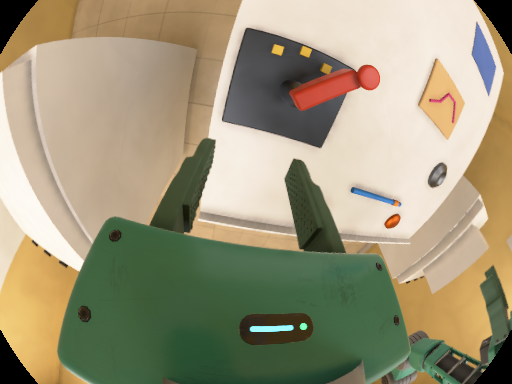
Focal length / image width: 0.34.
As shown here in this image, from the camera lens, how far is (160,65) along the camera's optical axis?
448 mm

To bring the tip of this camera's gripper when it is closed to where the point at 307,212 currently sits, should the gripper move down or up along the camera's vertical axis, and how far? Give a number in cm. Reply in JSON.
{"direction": "down", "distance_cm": 4.2}

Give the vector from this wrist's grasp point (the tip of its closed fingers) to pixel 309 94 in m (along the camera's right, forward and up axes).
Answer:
(0.051, -0.007, 0.058)

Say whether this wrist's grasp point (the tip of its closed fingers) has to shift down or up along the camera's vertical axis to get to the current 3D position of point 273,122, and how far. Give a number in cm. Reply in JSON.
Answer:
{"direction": "up", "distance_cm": 6.2}

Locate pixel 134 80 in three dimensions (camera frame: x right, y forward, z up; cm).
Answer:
(-35.2, 34.7, 32.3)

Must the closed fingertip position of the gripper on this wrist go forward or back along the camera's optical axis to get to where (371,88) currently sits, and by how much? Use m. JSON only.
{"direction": "back", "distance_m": 0.025}

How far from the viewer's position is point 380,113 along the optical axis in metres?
0.206

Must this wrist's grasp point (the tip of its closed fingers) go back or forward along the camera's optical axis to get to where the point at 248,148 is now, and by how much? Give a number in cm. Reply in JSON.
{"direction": "forward", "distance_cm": 10.9}

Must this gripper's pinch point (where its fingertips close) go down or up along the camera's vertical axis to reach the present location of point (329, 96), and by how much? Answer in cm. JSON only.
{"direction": "up", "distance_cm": 5.8}

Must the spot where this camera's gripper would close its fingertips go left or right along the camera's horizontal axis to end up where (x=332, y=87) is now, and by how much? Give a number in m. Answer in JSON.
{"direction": "right", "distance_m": 0.073}

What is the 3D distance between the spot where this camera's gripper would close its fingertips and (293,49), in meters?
0.145

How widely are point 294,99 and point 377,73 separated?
0.288 feet

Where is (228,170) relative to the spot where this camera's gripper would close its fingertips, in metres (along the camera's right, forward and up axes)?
(-0.041, 0.134, 0.004)

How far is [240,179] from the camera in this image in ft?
0.948

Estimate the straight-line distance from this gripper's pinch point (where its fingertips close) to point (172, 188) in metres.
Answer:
0.082

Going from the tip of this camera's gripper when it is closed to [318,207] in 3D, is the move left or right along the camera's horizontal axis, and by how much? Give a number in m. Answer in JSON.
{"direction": "right", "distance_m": 0.038}

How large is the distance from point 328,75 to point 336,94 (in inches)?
0.94

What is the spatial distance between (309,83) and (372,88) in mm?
62

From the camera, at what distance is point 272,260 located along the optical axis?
0.158ft

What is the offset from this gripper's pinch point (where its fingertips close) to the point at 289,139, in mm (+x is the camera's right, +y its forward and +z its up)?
(51, 100, 46)
